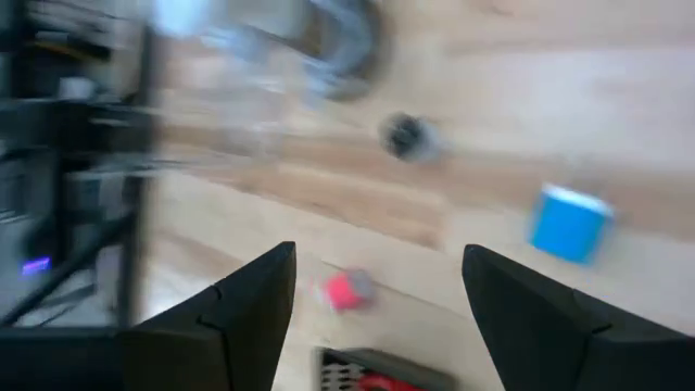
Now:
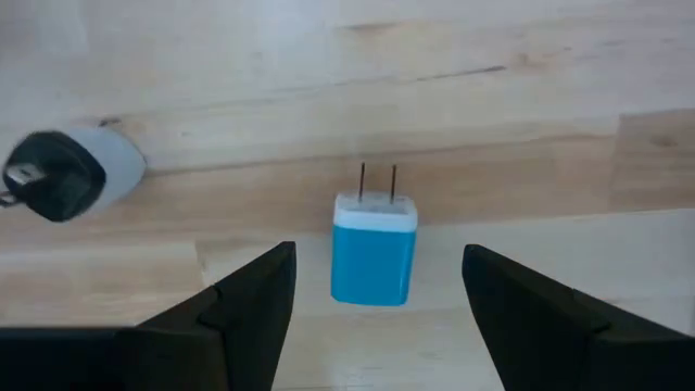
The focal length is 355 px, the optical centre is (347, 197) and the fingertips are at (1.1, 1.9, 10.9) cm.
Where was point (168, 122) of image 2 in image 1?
[463, 126]
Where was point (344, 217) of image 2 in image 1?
[551, 186]
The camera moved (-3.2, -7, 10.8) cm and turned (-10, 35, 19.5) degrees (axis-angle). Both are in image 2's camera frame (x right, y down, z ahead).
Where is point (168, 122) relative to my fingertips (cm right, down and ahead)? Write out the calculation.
Match in image 1: (463, 126)
Lens distortion: small
With the camera's turn undone = (463, 126) rotated by (10, -35, -19.5) degrees = (198, 58)
Shift in y = 58 − 122 = -64 px
Pixels from centre = 58 − 197 = -139 px
Depth = (focal length × move down − pixels from centre × move ahead) / shift = (355 × (-7) − (-139) × 10.8) / (-64) = (-2485 − (-1501.2)) / (-64) = -983.8 / (-64) = 15.4 cm
Right of the camera = (x − centre x) × depth / focal length = (168 − 347) × 15.4 / 355 = -7.8 cm
Down from the camera = (y − centre y) × depth / focal length = (122 − 197) × 15.4 / 355 = -3.3 cm
Offset = (right, down, depth) − fingertips = (-7.8, -3.3, 15.4) − (1.1, 1.9, 10.9) = (-8.9, -5.2, 4.5) cm
Between the fingers? no
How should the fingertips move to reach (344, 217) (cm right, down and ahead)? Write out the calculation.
Match in image 1: (551, 186)
Lens distortion: small
With the camera's turn undone = (551, 186) rotated by (10, -35, -19.5) degrees = (297, 101)
Shift in y = 101 − 217 = -116 px
Pixels from centre = 101 − 197 = -96 px
Depth = (focal length × move down − pixels from centre × move ahead) / shift = (355 × (-7) − (-96) × 10.8) / (-116) = (-2485 − (-1036.8)) / (-116) = -1448.2 / (-116) = 12.5 cm
Right of the camera = (x − centre x) × depth / focal length = (344 − 347) × 12.5 / 355 = -0.1 cm
Down from the camera = (y − centre y) × depth / focal length = (217 − 197) × 12.5 / 355 = 0.7 cm
Offset = (right, down, depth) − fingertips = (-0.1, 0.7, 12.5) − (1.1, 1.9, 10.9) = (-1.2, -1.2, 1.6) cm
Between the fingers? no
